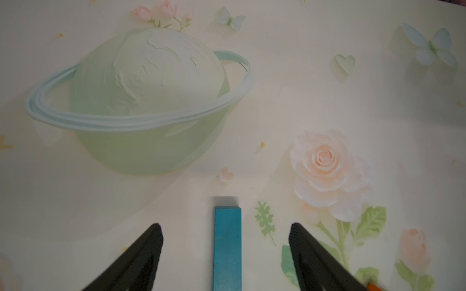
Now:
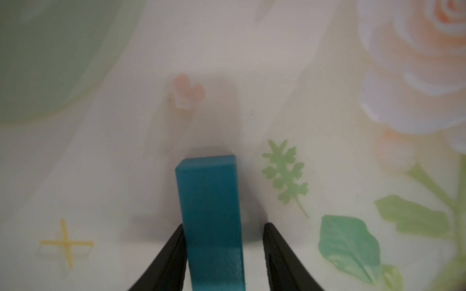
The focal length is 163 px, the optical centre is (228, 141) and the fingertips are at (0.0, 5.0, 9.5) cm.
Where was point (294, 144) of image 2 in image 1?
[268, 204]
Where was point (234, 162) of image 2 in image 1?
[240, 209]
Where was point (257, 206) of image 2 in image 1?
[250, 235]
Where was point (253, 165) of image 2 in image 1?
[250, 213]
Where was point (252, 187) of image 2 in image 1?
[248, 223]
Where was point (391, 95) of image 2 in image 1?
[306, 189]
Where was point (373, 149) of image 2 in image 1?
[301, 211]
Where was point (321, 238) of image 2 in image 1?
[282, 260]
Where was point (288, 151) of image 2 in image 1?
[266, 207]
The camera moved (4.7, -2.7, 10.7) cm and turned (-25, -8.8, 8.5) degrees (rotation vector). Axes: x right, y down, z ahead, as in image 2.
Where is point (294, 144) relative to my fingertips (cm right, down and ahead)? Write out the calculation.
Same point in image 1: (268, 204)
Lens distortion: small, but non-square pixels can throw off triangulation
Depth by eye ≈ 8.7 cm
Right of the camera = (x - centre x) · depth / focal length = (294 - 228) · 8.7 / 163 = 3.5 cm
Down from the camera = (y - centre y) · depth / focal length = (144 - 141) · 8.7 / 163 = 0.2 cm
Offset = (right, down, depth) - fingertips = (3.5, 0.2, 8.7) - (0.0, 5.0, 9.5) = (3.5, -4.8, -0.8) cm
Would closing now pinch that exact spot? no
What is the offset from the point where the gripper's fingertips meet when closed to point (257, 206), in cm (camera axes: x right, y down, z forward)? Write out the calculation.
Same point in image 1: (250, 235)
Lens distortion: small, but non-square pixels can throw off triangulation
Depth by eye ≈ 9.4 cm
Right of the camera ≈ 1.7 cm
Down from the camera ≈ 3.5 cm
Offset = (right, down, depth) - fingertips = (1.7, 3.5, 9.4) - (0.0, 5.0, 9.5) = (1.7, -1.5, -0.1) cm
Would closing now pinch that exact spot? maybe
